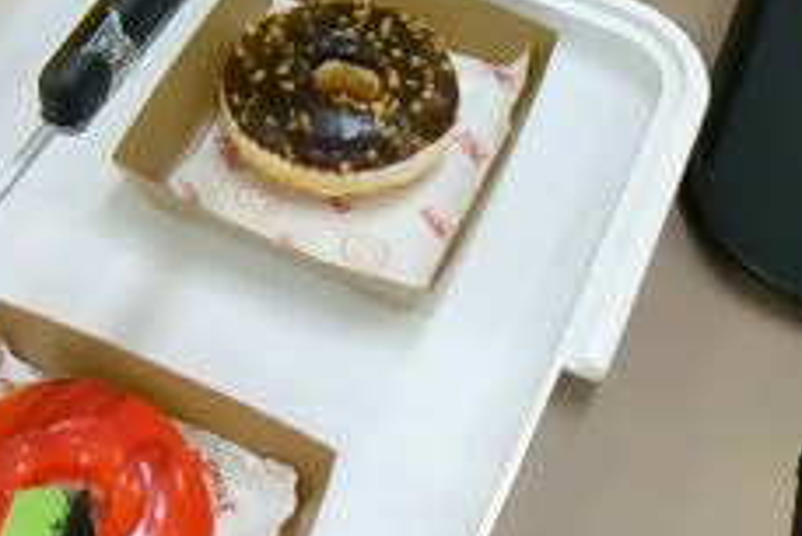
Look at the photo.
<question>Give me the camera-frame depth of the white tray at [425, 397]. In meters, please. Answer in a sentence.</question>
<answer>Relative to the camera, the white tray at [425, 397] sits at a depth of 0.446 meters.</answer>
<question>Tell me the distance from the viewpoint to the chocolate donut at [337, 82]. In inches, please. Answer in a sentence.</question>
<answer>Along the camera's viewing axis, the chocolate donut at [337, 82] is 19.7 inches out.</answer>
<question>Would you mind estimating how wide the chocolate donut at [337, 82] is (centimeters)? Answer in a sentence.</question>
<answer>The chocolate donut at [337, 82] is roughly 9.1 centimeters across.</answer>
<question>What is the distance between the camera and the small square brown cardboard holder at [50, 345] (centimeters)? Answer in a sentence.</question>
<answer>The camera is separated from the small square brown cardboard holder at [50, 345] by 41.7 centimeters.</answer>
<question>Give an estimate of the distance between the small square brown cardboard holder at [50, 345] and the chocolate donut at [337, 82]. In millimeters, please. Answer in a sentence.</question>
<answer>The distance separating the small square brown cardboard holder at [50, 345] and the chocolate donut at [337, 82] is roughly 156 millimeters.</answer>
